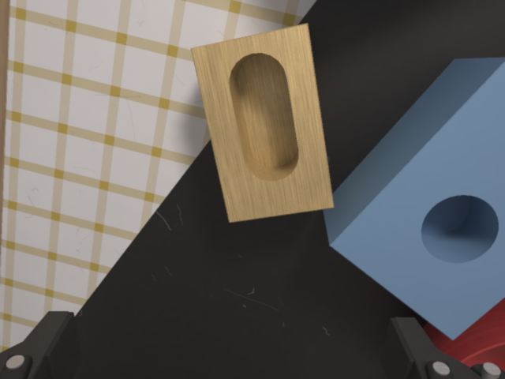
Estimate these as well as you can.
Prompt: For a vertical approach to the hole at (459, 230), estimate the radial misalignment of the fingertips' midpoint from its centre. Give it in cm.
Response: 10.0

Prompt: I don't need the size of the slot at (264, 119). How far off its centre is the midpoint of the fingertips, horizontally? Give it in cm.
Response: 6.8

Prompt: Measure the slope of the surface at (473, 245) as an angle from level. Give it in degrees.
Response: 90

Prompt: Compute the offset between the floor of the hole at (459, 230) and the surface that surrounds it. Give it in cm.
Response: 3.3

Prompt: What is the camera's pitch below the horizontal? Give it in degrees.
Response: 72

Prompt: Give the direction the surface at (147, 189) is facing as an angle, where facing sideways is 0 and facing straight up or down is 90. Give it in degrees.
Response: 90

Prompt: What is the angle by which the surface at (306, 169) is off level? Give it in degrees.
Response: 0

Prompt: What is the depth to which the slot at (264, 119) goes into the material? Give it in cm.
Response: 2.9

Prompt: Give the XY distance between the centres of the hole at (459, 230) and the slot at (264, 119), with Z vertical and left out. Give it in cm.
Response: 10.5

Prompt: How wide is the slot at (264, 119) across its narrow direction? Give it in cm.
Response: 2.7

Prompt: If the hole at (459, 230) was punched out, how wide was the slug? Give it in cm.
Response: 3.5

